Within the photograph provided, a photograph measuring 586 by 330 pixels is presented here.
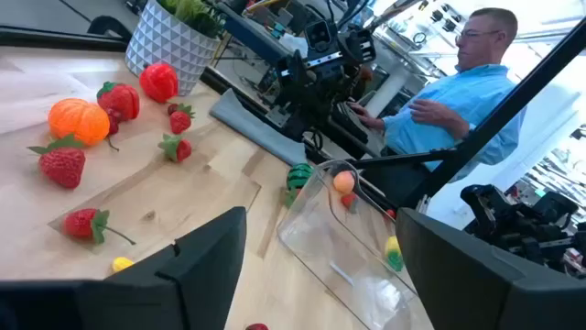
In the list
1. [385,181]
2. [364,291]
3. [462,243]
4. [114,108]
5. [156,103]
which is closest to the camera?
[462,243]

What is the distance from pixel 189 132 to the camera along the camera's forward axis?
0.381 metres

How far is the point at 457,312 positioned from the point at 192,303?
6.4cm

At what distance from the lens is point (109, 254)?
20.7 cm

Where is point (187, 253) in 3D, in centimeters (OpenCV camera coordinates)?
(-2.5, 2.0, 6.9)

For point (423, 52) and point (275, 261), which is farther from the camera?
point (423, 52)

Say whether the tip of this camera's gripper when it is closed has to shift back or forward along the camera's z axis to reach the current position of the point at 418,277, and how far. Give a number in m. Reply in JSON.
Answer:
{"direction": "back", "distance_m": 0.020}

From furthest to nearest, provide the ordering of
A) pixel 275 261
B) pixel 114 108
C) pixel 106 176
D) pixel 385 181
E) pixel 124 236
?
pixel 385 181, pixel 114 108, pixel 275 261, pixel 106 176, pixel 124 236

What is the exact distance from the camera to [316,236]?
35.9 cm

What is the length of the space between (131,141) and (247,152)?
0.159 meters

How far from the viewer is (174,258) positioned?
0.067 m

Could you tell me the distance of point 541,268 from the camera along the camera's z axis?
0.207ft

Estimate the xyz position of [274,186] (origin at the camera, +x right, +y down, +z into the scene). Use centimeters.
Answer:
(-2.9, 2.5, 40.0)

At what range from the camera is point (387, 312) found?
1.105 feet

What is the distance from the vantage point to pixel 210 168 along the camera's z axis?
1.141ft

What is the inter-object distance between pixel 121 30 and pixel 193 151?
1.095 ft

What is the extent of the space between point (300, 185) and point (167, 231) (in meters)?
0.213

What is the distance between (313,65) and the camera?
56.1 cm

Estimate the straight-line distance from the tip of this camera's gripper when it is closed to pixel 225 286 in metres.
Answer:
0.042

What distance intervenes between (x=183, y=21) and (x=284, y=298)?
44.7cm

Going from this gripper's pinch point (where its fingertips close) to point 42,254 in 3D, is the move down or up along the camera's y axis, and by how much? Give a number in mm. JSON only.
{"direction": "down", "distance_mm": 35}

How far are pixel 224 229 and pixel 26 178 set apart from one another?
0.716ft

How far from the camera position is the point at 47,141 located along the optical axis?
246 mm

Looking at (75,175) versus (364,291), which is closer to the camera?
(75,175)

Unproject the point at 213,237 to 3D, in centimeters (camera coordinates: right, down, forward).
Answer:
(-2.2, 1.8, 7.8)

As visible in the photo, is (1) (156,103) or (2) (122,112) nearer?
(2) (122,112)

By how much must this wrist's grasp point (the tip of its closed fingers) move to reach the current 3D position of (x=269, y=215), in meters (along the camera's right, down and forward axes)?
(-0.040, 0.037, 0.237)
